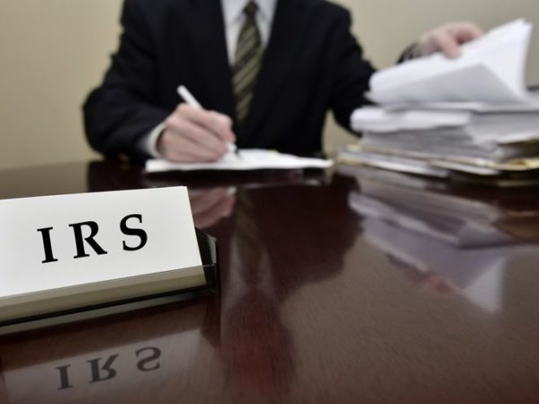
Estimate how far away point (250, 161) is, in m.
0.756
